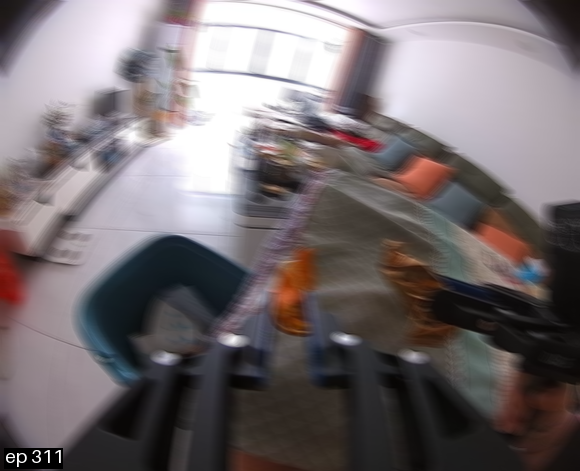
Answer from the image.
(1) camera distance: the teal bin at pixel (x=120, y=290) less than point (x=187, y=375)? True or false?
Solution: False.
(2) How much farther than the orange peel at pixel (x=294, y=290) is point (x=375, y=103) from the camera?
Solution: 2.818 m.
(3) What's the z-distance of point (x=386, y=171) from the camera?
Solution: 1.899 m.
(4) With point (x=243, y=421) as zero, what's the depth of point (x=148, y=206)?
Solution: 1.259 m.
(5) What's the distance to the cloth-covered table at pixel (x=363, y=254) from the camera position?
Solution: 0.264 m.
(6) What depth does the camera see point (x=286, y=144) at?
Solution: 1.169 m.
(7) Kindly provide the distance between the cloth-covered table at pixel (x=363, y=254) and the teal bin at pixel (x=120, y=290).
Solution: 0.320 m.
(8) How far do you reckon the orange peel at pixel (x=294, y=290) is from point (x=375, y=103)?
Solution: 3.871 m.
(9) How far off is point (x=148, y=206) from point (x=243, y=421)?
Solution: 1.653 m.
